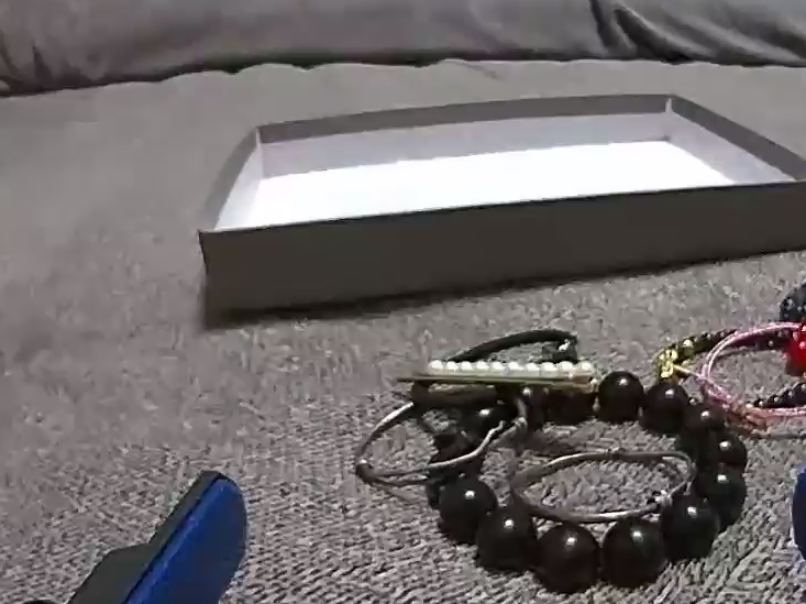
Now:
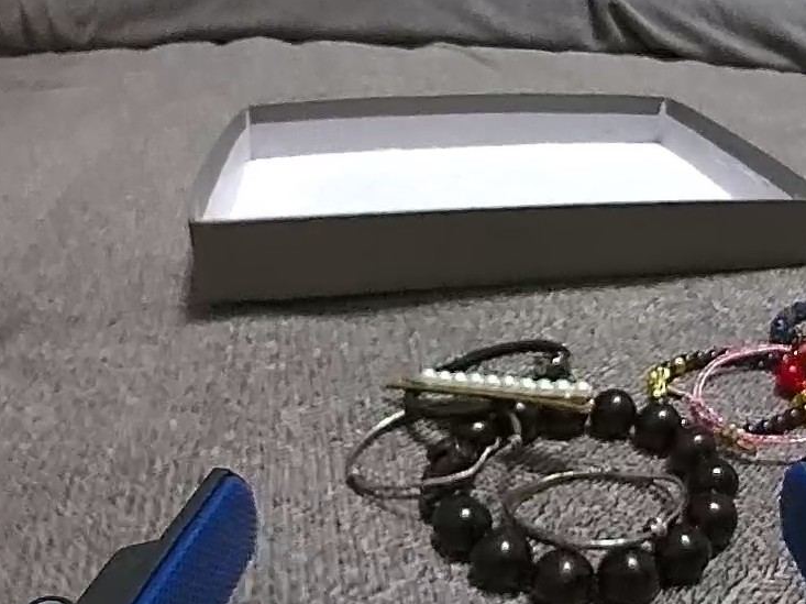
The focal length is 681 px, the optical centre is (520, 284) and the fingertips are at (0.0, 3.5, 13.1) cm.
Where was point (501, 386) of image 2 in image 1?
[507, 371]
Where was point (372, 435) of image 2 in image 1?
[381, 427]
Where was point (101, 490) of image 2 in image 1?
[115, 487]
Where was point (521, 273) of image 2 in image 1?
[531, 269]
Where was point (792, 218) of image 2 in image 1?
[799, 200]
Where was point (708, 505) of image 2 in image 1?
[716, 478]
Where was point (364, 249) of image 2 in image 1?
[373, 251]
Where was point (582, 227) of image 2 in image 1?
[588, 218]
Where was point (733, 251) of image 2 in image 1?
[742, 236]
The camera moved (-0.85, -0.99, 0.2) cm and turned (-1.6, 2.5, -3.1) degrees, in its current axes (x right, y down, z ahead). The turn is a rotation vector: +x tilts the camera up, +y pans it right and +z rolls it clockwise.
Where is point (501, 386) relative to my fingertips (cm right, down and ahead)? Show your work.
Same point in image 1: (507, 371)
Lens distortion: small
Without the rotation = (507, 371) rotated by (1.6, -2.5, 3.1) degrees = (473, 350)
Shift in y = 350 - 386 = -36 px
Pixels from centre = 350 - 284 = 66 px
Depth = (focal length · move down - pixels from centre · move ahead) / shift = (681 · (-0.99) - 66 · 0.2) / (-36) = (-674.19 - 13.2) / (-36) = -687.39 / (-36) = 19.1 cm
Right of the camera = (x - centre x) · depth / focal length = (501 - 520) · 19.1 / 681 = -0.5 cm
Down from the camera = (y - centre y) · depth / focal length = (386 - 284) · 19.1 / 681 = 2.9 cm
Offset = (right, down, depth) - fingertips = (-0.5, 2.9, 19.1) - (0.0, 3.5, 13.1) = (-0.5, -0.6, 6.0) cm
Between the fingers? no
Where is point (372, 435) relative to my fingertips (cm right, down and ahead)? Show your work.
Same point in image 1: (381, 427)
Lens distortion: small
Without the rotation = (381, 427) rotated by (1.6, -2.5, 3.1) degrees = (344, 400)
Shift in y = 400 - 435 = -35 px
Pixels from centre = 400 - 284 = 116 px
Depth = (focal length · move down - pixels from centre · move ahead) / shift = (681 · (-0.99) - 116 · 0.2) / (-35) = (-674.19 - 23.2) / (-35) = -697.39 / (-35) = 19.9 cm
Right of the camera ≈ -4.5 cm
Down from the camera ≈ 4.6 cm
Offset = (right, down, depth) - fingertips = (-4.5, 4.6, 19.9) - (0.0, 3.5, 13.1) = (-4.5, 1.1, 6.8) cm
Between the fingers? no
